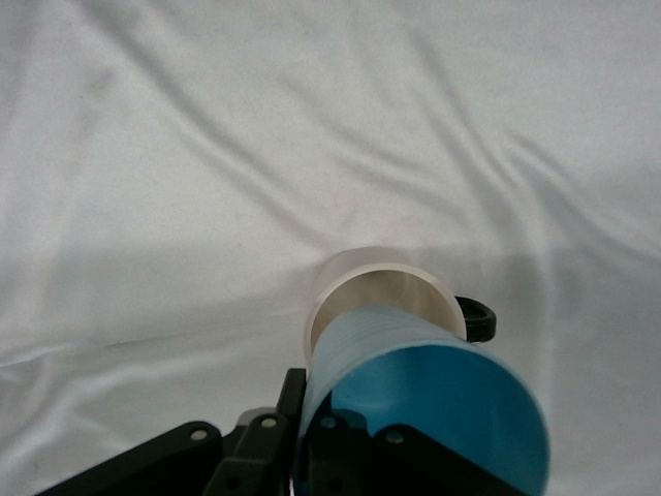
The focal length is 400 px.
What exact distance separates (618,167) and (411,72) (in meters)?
0.176

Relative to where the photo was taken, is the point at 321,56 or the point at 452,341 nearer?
the point at 452,341

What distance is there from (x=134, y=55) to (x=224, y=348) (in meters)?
0.226

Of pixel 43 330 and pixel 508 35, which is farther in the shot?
pixel 43 330

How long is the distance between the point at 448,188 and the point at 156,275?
23.3 centimetres

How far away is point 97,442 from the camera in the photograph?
12.85 inches

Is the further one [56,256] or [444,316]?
[56,256]

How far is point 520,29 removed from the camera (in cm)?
28.7

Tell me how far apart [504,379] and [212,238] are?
0.741 feet

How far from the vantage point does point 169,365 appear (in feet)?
1.045

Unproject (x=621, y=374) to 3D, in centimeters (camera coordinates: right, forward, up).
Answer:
(24.1, 33.3, -10.2)

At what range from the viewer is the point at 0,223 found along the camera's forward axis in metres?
0.296

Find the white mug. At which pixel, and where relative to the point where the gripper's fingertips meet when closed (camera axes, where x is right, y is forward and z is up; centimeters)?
(381, 295), offset (4.7, 14.4, 3.0)

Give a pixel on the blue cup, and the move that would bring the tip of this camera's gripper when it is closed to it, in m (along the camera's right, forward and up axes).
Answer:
(434, 404), offset (0.058, 0.023, -0.009)

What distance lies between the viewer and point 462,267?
1.030 feet

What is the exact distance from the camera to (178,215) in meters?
0.300

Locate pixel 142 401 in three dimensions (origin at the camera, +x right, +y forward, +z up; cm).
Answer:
(-15.6, 32.2, -12.1)

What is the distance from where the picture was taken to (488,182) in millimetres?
304

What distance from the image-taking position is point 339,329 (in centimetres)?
18.4
